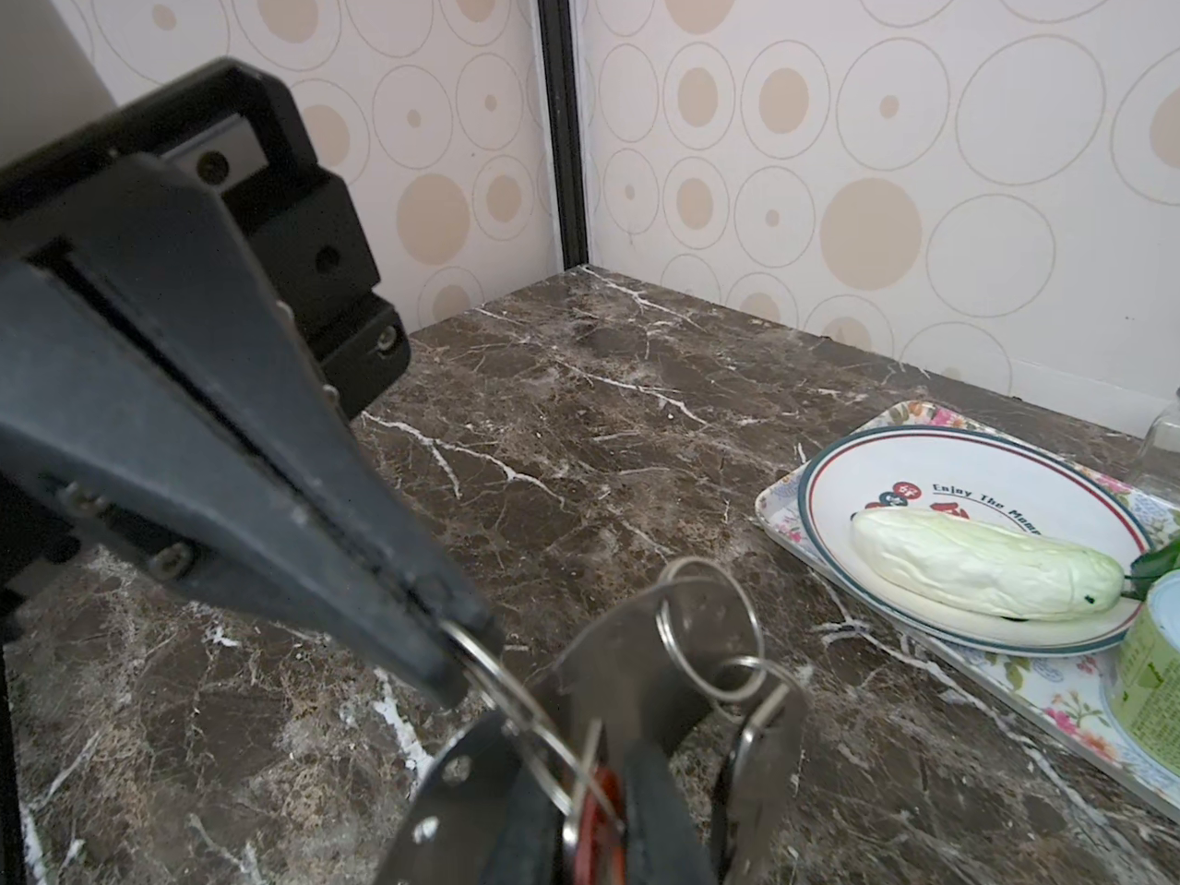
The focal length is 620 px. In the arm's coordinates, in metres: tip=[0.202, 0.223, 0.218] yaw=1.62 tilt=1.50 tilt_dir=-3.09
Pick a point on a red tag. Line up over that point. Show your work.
Red tag: pixel (601, 842)
Where the gripper would land: (595, 785)
Error right in the picture ~ 0.001 m
Error up in the picture ~ -0.013 m
Picture right, in the arm's axes = (cos(yaw), sin(yaw)) = (cos(1.62), sin(1.62)) = (-0.049, 0.999)
Picture up, in the arm's axes = (-sin(yaw), cos(yaw)) = (-0.999, -0.049)
Move = error right * picture right + error up * picture up = 0.001 * (-0.049, 0.999) + (-0.013) * (-0.999, -0.049) = (0.013, 0.002) m
Target = tip + move = (0.202, 0.223) + (0.013, 0.002) = (0.215, 0.225) m
Distance to move = sqrt(0.013**2 + 0.002**2) = 0.013 m
Lined up before the move (within 0.02 m)? 0.013 < 0.02, so yes
